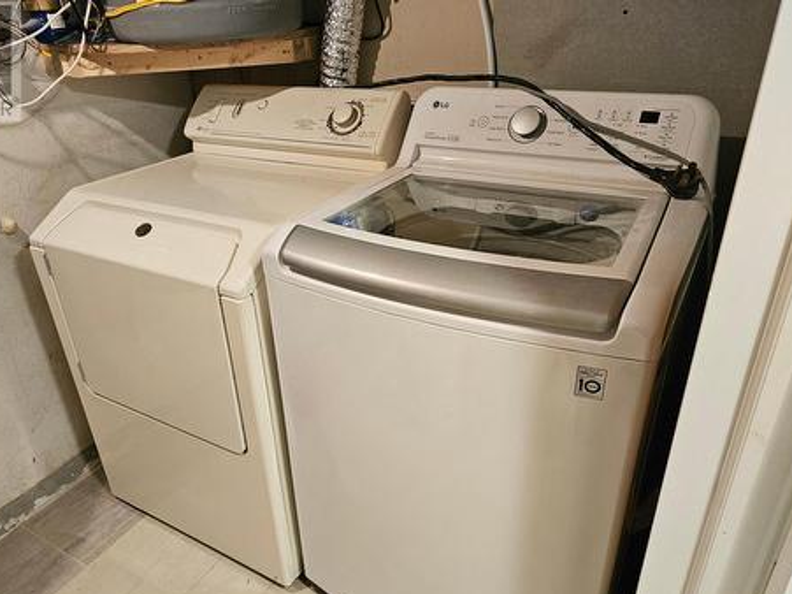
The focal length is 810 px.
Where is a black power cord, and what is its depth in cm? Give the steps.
Pixel: (661, 176)
Endpoints: (366, 85), (699, 183)
Apparent size = √((699 − 366)² + (183 − 85)²) = 347 px
Actual size ≈ 60.3 cm
Distance from the camera = focal length × actual size ÷ apparent size = 810 × 60.3 ÷ 347 = 140.8 cm
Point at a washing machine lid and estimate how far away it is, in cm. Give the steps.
Pixel: (485, 248)
Endpoints: (288, 241), (643, 259)
Apparent size = √((643 − 288)² + (259 − 241)²) = 355 px
Actual size ≈ 58.9 cm
Distance from the camera = focal length × actual size ÷ apparent size = 810 × 58.9 ÷ 355 = 134.4 cm
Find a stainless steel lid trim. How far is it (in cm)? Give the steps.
Pixel: (459, 283)
Endpoints: (283, 252), (620, 311)
Apparent size = √((620 − 283)² + (311 − 252)²) = 342 px
Actual size ≈ 51.9 cm
Distance from the camera = focal length × actual size ÷ apparent size = 810 × 51.9 ÷ 342 = 122.9 cm
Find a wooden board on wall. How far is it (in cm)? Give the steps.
Pixel: (190, 57)
Endpoints: (60, 64), (316, 46)
Apparent size = √((316 − 60)² + (64 − 46)²) = 257 px
Actual size ≈ 56.1 cm
Distance from the camera = focal length × actual size ÷ apparent size = 810 × 56.1 ÷ 257 = 176.8 cm
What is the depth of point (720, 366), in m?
0.890
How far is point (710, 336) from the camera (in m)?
0.883
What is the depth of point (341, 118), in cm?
176.1
